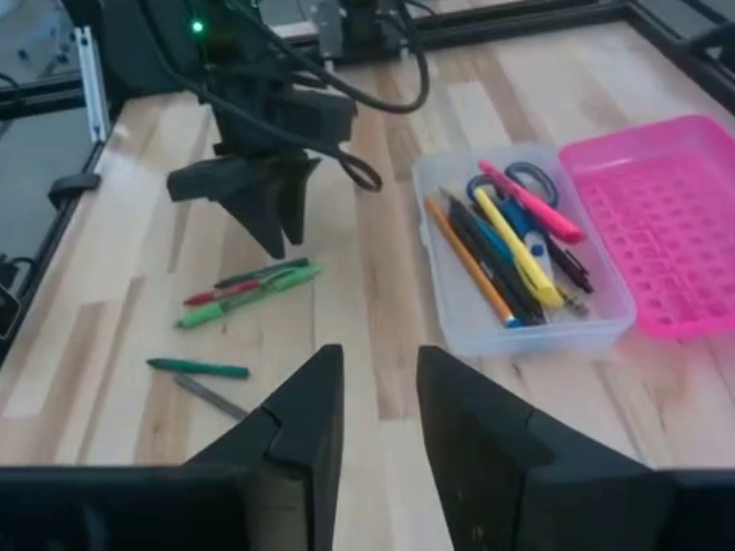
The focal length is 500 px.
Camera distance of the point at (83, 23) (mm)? It's about 632 millimetres away.
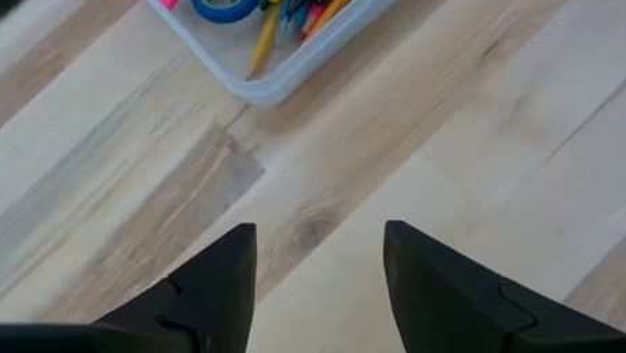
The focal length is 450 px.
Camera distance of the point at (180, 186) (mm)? It's about 223 millimetres away.
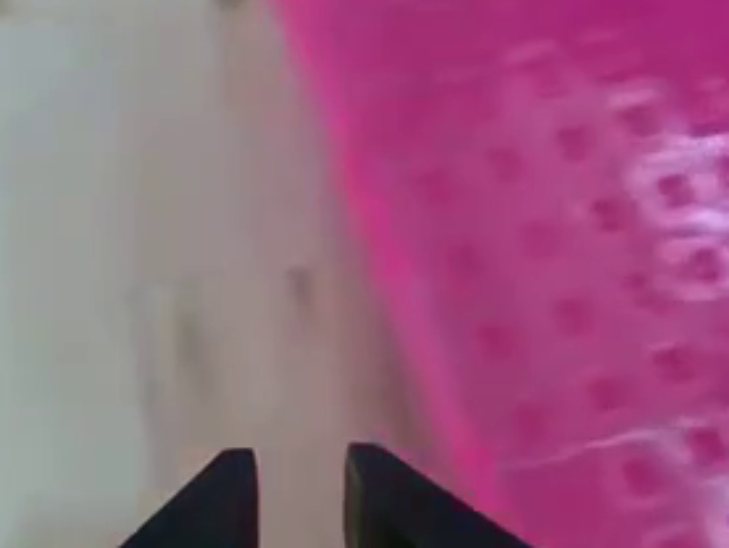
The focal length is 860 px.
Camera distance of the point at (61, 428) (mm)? It's about 175 millimetres away.
